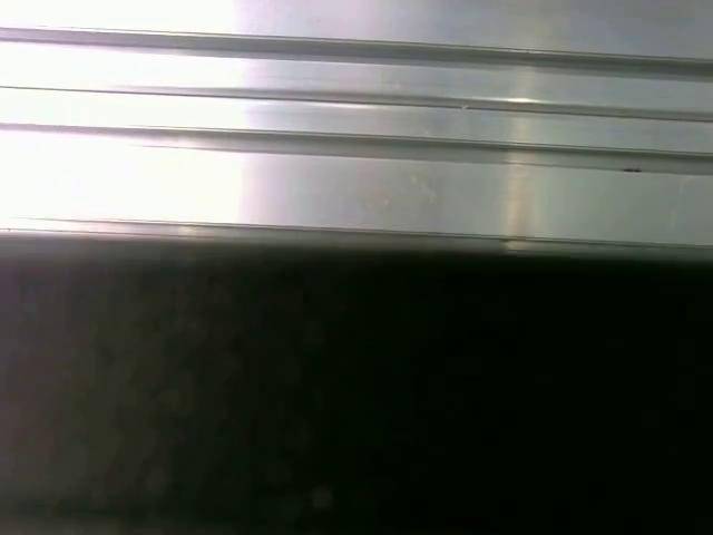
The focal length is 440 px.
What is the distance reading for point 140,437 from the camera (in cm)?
16.1

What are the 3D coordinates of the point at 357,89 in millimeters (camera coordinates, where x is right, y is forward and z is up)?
(1, 183, 76)

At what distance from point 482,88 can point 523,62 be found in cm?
2.0

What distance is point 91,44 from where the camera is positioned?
18.2 centimetres

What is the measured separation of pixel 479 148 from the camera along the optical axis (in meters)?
0.180

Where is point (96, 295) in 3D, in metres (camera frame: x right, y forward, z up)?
(-0.096, 0.163, -0.009)

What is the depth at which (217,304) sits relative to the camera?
0.537 ft

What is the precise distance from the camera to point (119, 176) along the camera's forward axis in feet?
0.581

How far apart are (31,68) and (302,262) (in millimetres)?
142

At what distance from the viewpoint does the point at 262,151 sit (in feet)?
0.590

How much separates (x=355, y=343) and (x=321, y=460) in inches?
1.76

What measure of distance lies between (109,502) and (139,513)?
1.2cm

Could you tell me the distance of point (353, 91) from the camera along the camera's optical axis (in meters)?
0.183

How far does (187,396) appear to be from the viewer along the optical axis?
16.2 centimetres

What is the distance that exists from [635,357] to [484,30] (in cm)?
14.3

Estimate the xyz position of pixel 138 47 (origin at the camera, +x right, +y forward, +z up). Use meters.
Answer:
(-0.090, 0.182, 0.094)

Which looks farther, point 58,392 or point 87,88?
point 87,88

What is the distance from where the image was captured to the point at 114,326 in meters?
0.163

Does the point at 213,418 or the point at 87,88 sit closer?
the point at 213,418

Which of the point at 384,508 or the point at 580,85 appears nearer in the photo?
the point at 384,508
